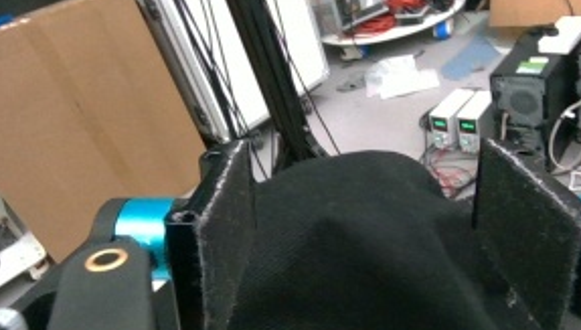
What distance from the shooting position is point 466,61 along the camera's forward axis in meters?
2.23

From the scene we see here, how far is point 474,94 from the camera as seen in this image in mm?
1626

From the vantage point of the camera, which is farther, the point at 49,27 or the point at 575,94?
the point at 49,27

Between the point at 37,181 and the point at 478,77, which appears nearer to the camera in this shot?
the point at 37,181

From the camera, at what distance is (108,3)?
165.5cm

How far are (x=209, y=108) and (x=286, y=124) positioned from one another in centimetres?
67.7

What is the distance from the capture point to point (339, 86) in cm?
246.8

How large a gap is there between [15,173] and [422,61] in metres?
1.97

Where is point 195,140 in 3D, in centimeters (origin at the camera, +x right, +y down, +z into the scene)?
(-42.0, -11.0, 199.9)

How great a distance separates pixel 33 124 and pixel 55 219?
14.79 inches

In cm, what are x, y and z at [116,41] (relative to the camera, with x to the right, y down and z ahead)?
(-65.7, -47.1, 169.8)

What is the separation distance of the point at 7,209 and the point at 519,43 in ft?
7.05

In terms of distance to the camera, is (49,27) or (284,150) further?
(49,27)

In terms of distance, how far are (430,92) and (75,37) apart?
4.988 feet

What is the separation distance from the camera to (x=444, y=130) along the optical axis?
160.9 cm

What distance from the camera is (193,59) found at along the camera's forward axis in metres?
1.80

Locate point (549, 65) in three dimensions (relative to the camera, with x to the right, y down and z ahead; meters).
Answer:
(0.755, -0.289, 1.220)

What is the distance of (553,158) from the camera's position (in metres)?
1.34

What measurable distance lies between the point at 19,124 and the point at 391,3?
207.5 centimetres

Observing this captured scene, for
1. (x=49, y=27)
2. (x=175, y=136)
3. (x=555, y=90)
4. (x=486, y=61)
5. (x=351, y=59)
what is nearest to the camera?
(x=555, y=90)

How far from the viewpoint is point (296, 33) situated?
2.21 meters

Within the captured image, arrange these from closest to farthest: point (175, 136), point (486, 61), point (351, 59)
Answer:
1. point (175, 136)
2. point (486, 61)
3. point (351, 59)

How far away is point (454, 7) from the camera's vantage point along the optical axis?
2.62 meters
